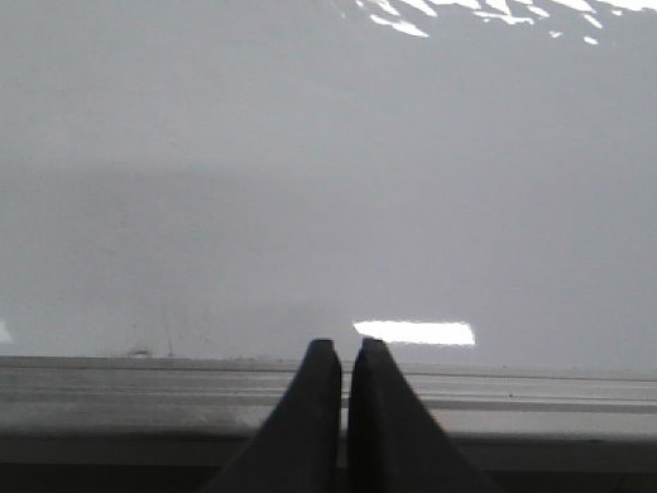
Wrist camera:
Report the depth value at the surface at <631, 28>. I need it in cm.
18.7 centimeters
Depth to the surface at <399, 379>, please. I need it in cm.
9.7 centimeters
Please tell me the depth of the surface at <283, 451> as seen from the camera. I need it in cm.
7.8 centimeters
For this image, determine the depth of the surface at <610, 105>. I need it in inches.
7.2 inches
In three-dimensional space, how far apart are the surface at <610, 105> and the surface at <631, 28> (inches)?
1.0 inches
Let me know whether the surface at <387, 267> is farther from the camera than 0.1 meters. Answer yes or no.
Yes
